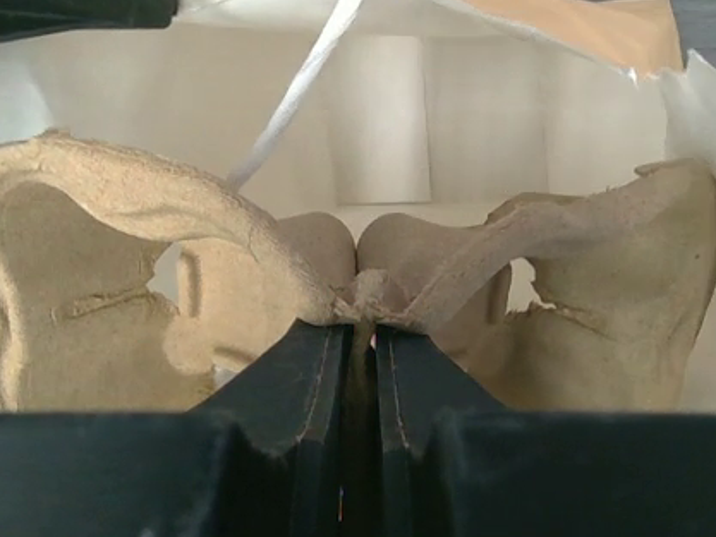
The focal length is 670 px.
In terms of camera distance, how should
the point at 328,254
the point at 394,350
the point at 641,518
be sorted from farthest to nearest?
the point at 328,254, the point at 394,350, the point at 641,518

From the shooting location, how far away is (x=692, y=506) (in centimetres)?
3.2

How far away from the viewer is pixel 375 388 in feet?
0.347

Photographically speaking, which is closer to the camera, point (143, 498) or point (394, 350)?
point (143, 498)

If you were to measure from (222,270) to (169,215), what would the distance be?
31mm

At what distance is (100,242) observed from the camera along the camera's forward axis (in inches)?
6.24

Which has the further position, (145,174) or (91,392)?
(91,392)

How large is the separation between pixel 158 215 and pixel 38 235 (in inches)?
1.71

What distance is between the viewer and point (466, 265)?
0.114 meters

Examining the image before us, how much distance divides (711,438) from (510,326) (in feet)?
0.410

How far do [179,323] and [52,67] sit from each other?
10.6 centimetres

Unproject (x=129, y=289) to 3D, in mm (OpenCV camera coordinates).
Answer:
(-56, 5, 168)

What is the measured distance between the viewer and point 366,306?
110mm

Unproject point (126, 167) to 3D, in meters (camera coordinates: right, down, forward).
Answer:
(-0.041, -0.018, 0.119)

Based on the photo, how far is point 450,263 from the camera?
11.4 cm

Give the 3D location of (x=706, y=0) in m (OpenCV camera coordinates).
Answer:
(0.200, -0.153, 0.368)

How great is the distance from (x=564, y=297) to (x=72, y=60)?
0.569 ft

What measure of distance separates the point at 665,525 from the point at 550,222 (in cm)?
9.7

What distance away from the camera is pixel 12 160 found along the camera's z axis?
13.0 centimetres

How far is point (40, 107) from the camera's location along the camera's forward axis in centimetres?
21.5

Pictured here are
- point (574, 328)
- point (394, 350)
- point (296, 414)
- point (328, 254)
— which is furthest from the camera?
point (574, 328)

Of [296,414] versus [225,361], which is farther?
[225,361]

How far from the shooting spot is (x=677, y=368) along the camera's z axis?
151mm
